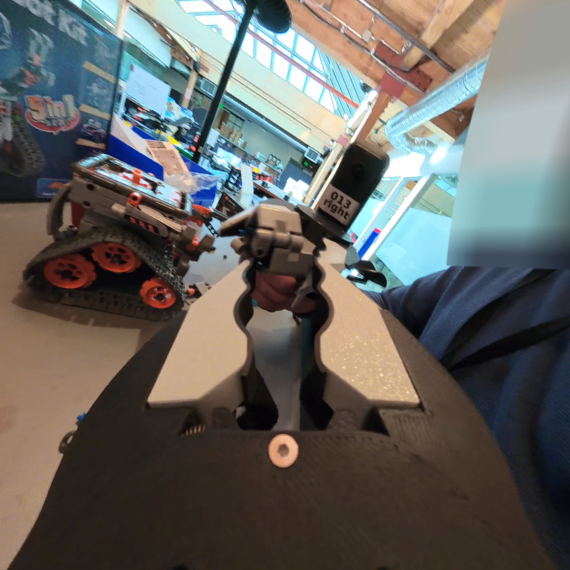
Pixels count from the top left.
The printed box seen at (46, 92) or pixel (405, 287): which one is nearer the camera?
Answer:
printed box seen at (46, 92)
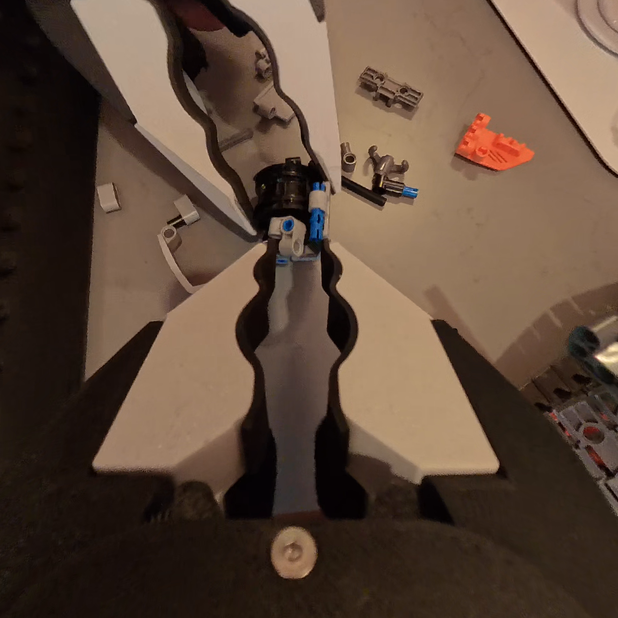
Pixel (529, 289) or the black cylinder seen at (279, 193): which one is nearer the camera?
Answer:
black cylinder seen at (279, 193)
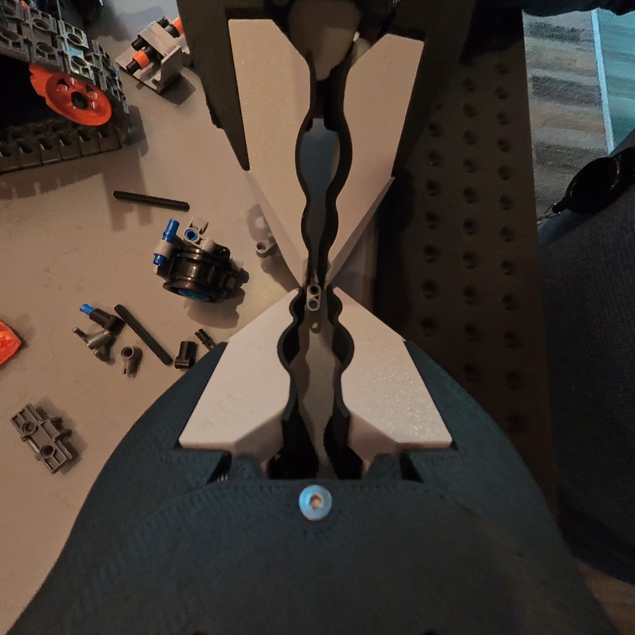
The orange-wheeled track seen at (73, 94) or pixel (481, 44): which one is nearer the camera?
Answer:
orange-wheeled track seen at (73, 94)
